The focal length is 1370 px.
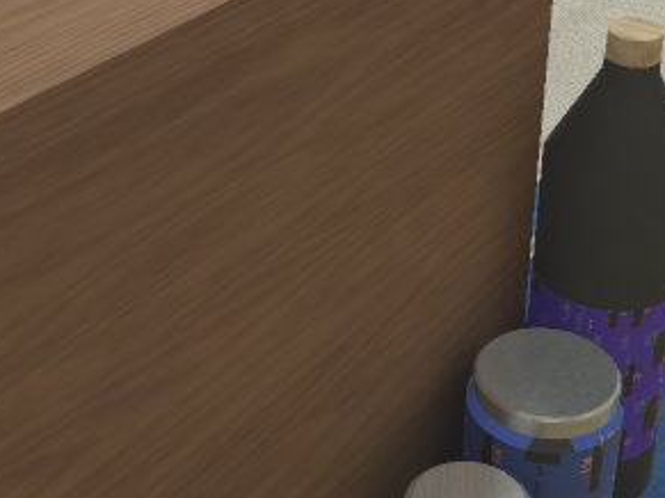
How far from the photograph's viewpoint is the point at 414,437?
774mm

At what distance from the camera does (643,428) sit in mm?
840

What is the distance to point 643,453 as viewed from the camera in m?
0.855

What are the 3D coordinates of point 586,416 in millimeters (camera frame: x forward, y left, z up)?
(724, -133, -87)

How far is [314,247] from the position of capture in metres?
0.616

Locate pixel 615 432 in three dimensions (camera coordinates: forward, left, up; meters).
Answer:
(0.745, -0.152, -0.098)

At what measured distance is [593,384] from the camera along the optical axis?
0.743 metres

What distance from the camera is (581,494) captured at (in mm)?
750

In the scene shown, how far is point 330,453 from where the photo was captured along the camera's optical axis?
0.697m

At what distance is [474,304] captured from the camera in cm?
77.7

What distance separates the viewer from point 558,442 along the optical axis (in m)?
0.730
